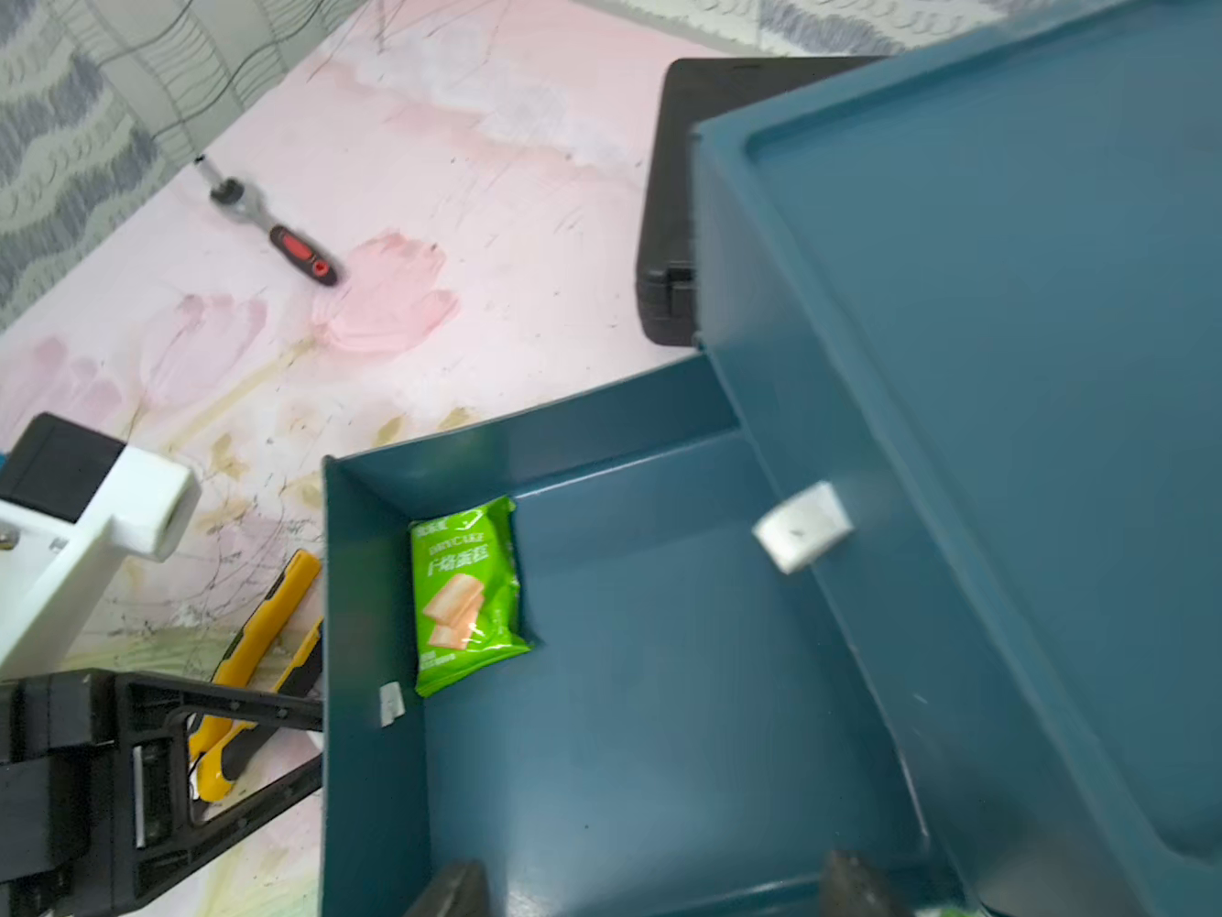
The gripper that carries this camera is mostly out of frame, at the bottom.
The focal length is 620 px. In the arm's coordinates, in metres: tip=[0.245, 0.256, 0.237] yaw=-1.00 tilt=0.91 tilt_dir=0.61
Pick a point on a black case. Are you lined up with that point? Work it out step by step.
Black case: at (707, 85)
Where the gripper would land if lowered vertically: (671, 872)
Gap right in the image ≈ 0.030 m
Gap up in the image ≈ 0.428 m
Image right, in the arm's axes = (cos(yaw), sin(yaw)) = (cos(-1.00), sin(-1.00)) = (0.540, -0.841)
Image up, in the arm's axes = (-sin(yaw), cos(yaw)) = (0.841, 0.540)
Move = gap right × image right + gap up × image up = 0.030 × (0.540, -0.841) + 0.428 × (0.841, 0.540) = (0.376, 0.206) m
New position = tip + move = (0.245, 0.256) + (0.376, 0.206) = (0.621, 0.462) m
Distance to move = √(0.376² + 0.206²) = 0.429 m
Lined up (within 0.02 m)? 0.429 ≥ 0.02, so no
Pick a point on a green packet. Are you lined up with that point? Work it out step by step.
Green packet: at (463, 551)
Where the gripper would land if lowered vertically: (671, 872)
Gap right in the image ≈ -0.092 m
Gap up in the image ≈ 0.121 m
Image right, in the arm's axes = (cos(yaw), sin(yaw)) = (cos(-1.00), sin(-1.00)) = (0.540, -0.841)
Image up, in the arm's axes = (-sin(yaw), cos(yaw)) = (0.841, 0.540)
Move = gap right × image right + gap up × image up = -0.092 × (0.540, -0.841) + 0.121 × (0.841, 0.540) = (0.052, 0.143) m
New position = tip + move = (0.245, 0.256) + (0.052, 0.143) = (0.297, 0.399) m
Distance to move = √(0.052² + 0.143²) = 0.152 m
Lined up (within 0.02 m)? 0.152 ≥ 0.02, so no
